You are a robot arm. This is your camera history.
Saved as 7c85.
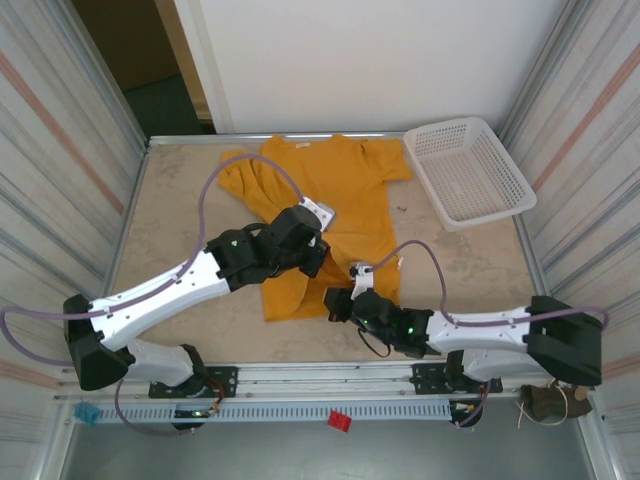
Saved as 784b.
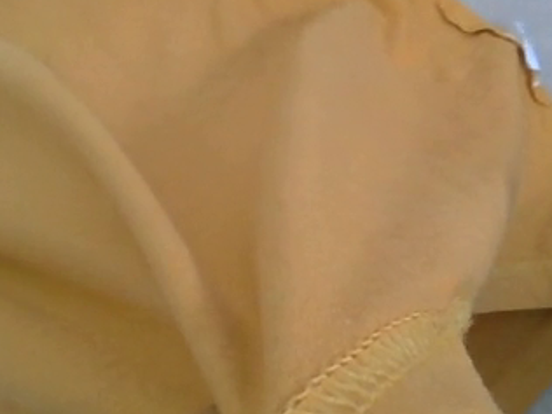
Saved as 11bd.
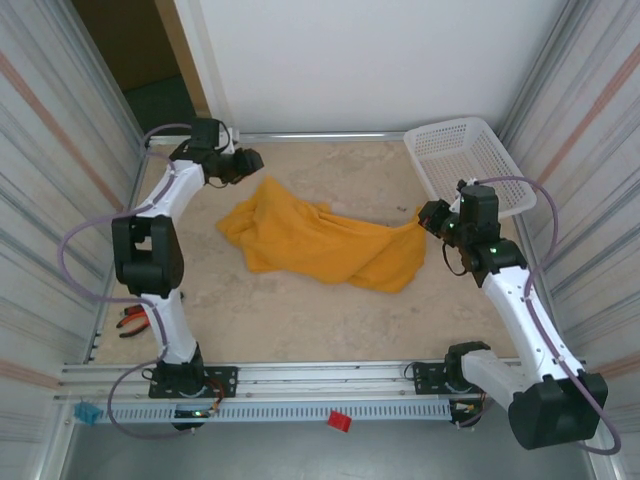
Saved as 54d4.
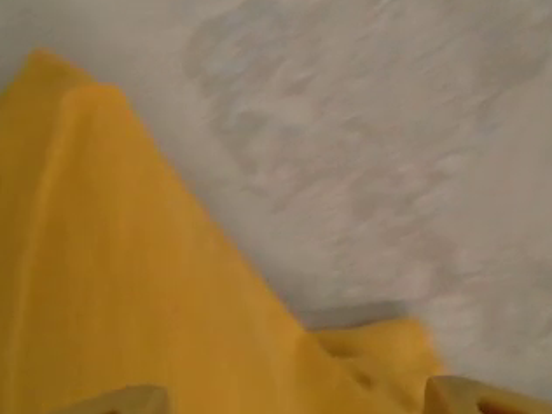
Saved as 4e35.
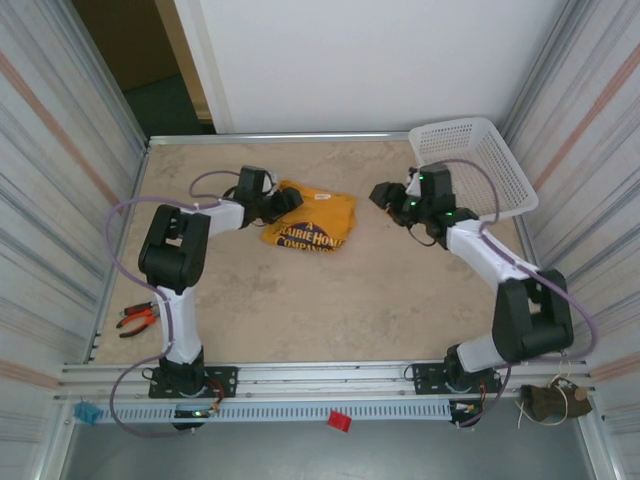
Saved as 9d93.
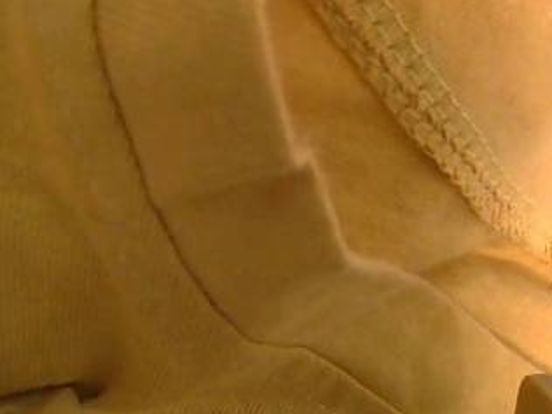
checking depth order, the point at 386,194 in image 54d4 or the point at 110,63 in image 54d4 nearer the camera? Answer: The point at 110,63 in image 54d4
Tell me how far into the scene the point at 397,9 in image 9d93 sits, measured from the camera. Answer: 8.3 cm
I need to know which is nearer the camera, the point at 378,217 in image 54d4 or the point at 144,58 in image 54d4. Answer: The point at 144,58 in image 54d4
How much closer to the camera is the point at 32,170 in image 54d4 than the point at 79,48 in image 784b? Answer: 16.9 cm
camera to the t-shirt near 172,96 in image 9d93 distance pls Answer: 6.9 cm
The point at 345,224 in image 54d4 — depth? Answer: 30.3 cm
